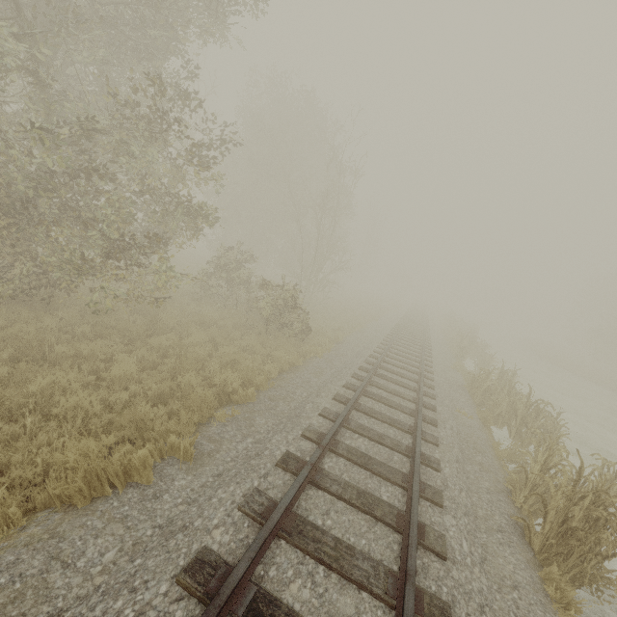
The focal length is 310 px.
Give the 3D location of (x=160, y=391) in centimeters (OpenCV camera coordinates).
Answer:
(-313, 177, 654)

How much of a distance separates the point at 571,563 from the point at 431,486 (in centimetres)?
211

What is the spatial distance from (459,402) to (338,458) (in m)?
6.81

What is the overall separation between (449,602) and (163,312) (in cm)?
1076

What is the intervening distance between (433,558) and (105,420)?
17.2 ft

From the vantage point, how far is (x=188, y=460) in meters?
4.45

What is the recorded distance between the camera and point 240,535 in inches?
135

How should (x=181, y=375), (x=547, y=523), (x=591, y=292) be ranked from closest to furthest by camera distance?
1. (x=547, y=523)
2. (x=181, y=375)
3. (x=591, y=292)

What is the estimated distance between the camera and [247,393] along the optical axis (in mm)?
6652

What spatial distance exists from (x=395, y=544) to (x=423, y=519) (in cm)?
81

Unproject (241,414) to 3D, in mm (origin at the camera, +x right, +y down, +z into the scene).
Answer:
(-1309, 2062, 6027)

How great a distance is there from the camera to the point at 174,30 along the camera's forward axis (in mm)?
9508

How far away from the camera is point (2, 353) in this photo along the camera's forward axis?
595cm

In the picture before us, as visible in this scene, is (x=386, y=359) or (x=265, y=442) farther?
(x=386, y=359)

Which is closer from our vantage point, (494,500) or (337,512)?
(337,512)

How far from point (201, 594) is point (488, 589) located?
348 cm

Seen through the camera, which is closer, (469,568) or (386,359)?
(469,568)

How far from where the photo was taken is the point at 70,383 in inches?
237

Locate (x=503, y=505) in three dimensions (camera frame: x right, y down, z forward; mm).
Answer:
(3515, 3550, 5555)

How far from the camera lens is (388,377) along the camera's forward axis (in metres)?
10.1

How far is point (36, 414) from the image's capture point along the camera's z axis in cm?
487

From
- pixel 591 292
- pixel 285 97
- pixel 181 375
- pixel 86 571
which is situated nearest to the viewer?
pixel 86 571

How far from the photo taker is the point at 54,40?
8719mm
